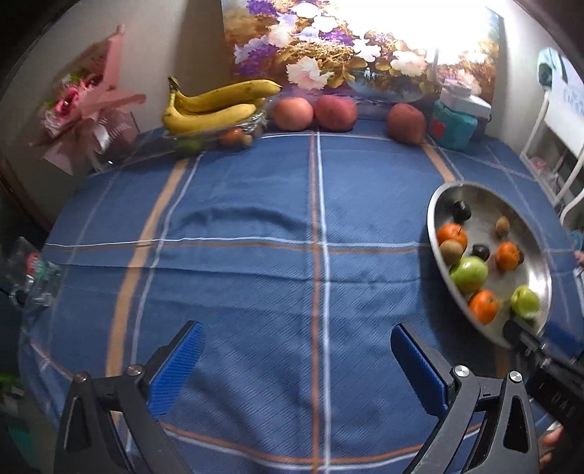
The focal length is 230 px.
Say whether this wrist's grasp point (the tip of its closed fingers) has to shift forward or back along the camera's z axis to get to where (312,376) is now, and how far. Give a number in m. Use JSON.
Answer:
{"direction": "forward", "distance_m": 0.038}

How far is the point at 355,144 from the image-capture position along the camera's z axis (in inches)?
12.82

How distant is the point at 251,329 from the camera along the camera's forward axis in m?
0.19

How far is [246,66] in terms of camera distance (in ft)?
1.01

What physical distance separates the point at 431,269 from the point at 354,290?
9.2cm

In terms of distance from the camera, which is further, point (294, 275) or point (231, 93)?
point (231, 93)

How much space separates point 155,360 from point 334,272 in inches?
6.97

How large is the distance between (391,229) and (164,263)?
266 millimetres

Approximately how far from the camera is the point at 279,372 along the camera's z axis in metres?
0.17

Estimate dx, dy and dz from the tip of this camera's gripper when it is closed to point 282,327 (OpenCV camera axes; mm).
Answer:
(-11, 29, 62)

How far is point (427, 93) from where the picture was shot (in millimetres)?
312

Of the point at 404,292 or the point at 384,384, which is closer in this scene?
the point at 384,384

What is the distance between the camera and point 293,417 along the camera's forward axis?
150 millimetres

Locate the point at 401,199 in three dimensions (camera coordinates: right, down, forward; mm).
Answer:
(136, -72, 260)

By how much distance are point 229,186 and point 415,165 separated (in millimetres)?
282

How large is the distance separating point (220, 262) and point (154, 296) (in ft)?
0.29

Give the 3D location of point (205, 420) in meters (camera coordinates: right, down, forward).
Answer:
(-0.080, 0.146, 0.147)

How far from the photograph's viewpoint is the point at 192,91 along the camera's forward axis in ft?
1.14

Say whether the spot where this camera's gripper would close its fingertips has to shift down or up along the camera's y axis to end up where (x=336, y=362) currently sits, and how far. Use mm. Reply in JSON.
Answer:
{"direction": "down", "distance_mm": 56}

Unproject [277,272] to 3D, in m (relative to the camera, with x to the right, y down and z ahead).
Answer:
(-0.018, 0.016, 0.220)

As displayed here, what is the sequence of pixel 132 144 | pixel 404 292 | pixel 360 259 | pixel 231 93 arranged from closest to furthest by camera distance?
pixel 404 292, pixel 360 259, pixel 231 93, pixel 132 144

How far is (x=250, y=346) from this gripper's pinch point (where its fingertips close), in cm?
8.1

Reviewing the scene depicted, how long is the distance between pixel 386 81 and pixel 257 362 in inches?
19.80

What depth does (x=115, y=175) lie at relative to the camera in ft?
1.18

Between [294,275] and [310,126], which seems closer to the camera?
[294,275]

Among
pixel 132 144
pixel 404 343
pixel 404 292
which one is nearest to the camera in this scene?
pixel 404 343

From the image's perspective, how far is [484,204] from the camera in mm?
241
